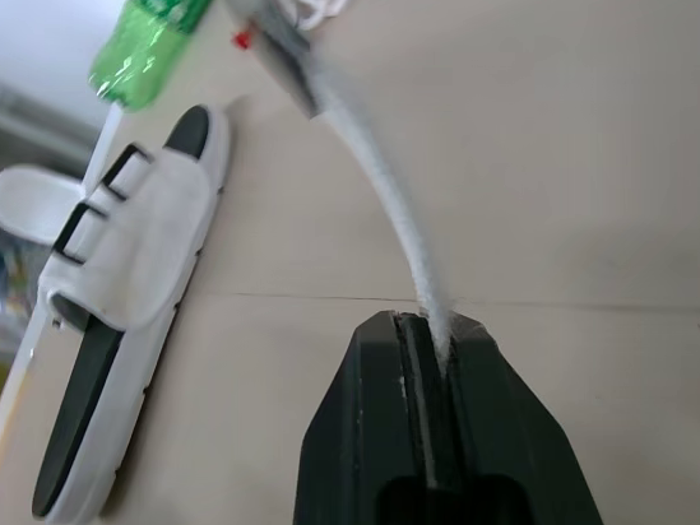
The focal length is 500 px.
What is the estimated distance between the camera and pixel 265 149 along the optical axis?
11.73 inches

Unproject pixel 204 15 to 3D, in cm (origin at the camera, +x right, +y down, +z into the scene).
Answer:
(-15.6, -26.5, 54.5)

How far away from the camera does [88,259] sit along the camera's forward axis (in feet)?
0.889

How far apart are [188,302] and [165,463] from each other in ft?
0.304

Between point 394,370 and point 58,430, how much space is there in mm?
310

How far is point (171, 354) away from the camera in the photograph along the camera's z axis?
0.287m

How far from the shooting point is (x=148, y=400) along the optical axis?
28.5cm

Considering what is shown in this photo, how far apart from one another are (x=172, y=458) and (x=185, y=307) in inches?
3.53

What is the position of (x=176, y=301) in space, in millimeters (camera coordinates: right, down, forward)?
(-100, 23, 291)

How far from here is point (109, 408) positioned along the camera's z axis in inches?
10.42

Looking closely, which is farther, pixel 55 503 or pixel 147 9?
pixel 147 9

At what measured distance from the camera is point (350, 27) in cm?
26.9

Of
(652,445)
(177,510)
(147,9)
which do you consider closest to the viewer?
(652,445)

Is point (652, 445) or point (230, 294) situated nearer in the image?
point (652, 445)

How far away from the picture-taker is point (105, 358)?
0.282 m

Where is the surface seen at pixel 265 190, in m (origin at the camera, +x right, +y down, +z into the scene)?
(-0.046, -0.039, 0.277)

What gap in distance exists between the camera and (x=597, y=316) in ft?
0.352

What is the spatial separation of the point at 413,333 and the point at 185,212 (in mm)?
239

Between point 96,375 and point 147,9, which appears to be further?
point 147,9

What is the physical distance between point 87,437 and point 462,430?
0.863 feet

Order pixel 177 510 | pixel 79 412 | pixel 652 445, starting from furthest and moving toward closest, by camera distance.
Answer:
pixel 79 412 → pixel 177 510 → pixel 652 445

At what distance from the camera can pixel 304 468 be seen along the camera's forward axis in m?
0.061

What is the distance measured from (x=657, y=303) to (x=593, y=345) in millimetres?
16
